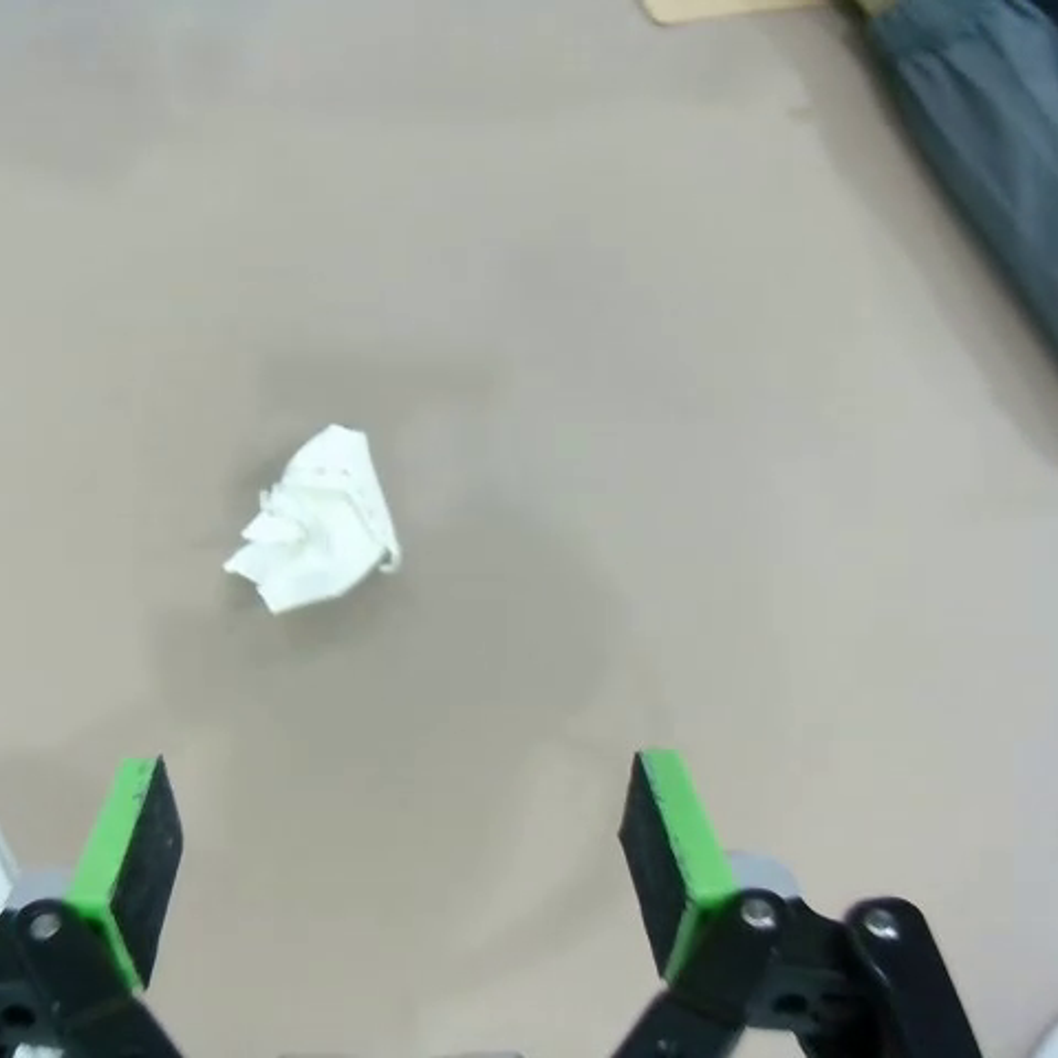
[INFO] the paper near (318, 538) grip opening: 4.9 cm
